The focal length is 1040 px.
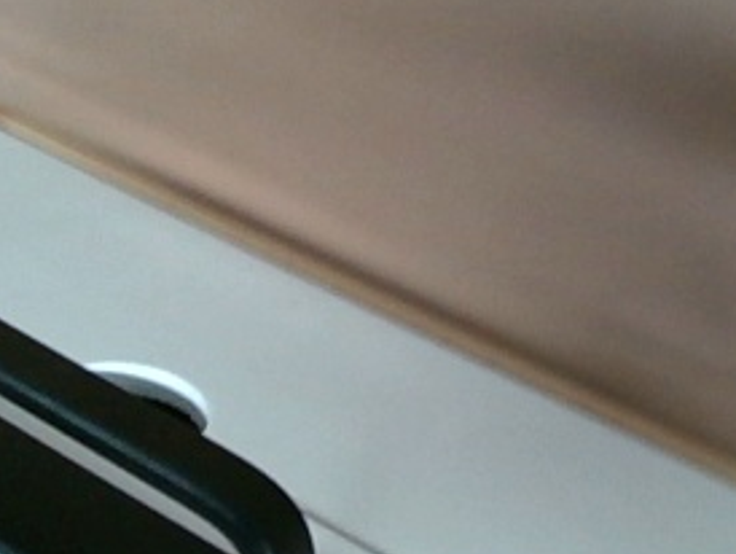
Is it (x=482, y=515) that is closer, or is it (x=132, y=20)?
(x=482, y=515)

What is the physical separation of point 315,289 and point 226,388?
0.063 meters

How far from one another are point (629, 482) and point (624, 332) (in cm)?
4.7

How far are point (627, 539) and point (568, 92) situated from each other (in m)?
0.128

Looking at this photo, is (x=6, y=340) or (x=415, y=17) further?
(x=415, y=17)

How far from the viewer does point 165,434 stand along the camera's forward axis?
0.717 feet

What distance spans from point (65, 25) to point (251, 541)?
25.1 cm

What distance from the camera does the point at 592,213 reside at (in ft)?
1.009

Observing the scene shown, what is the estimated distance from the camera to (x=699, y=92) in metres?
0.281

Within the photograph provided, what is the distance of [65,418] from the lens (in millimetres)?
222

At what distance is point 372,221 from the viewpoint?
348mm

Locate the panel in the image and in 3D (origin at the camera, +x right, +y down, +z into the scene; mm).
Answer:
[519,485], at (42, 57, 282)

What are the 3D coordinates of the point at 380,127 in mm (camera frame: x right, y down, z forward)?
(5, -48, 336)

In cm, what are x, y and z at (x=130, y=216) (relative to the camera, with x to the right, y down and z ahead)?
(-8.1, -2.1, 37.1)

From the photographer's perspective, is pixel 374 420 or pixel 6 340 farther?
pixel 374 420

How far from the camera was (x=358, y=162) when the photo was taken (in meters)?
0.344

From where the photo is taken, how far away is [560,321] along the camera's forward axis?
322 millimetres

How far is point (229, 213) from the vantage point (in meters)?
0.378
